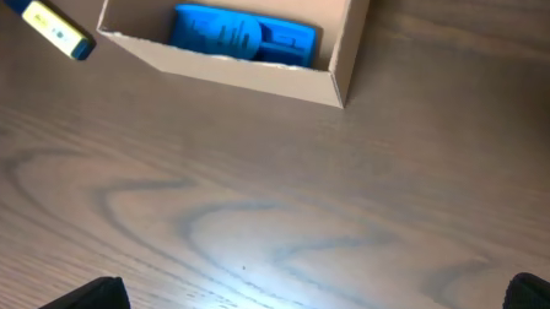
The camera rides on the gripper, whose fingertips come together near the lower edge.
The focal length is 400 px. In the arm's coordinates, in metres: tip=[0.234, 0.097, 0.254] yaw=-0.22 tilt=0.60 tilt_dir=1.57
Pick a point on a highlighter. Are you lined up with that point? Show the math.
Highlighter: at (71, 42)
Spot straight below the gripper: (356, 243)
Error right in the picture ~ -0.288 m
Error up in the picture ~ 0.198 m
Picture right, in the arm's axes = (cos(yaw), sin(yaw)) = (cos(-0.22), sin(-0.22)) = (0.976, -0.218)
Picture up, in the arm's axes = (-sin(yaw), cos(yaw)) = (0.218, 0.976)
Move = error right * picture right + error up * picture up = -0.288 * (0.976, -0.218) + 0.198 * (0.218, 0.976) = (-0.238, 0.256) m
Goal = tip + move = (0.234, 0.097) + (-0.238, 0.256) = (-0.004, 0.353) m
Distance to move = sqrt((-0.238)**2 + 0.256**2) = 0.350 m
Lined up (within 0.02 m)? 0.350 >= 0.02, so no
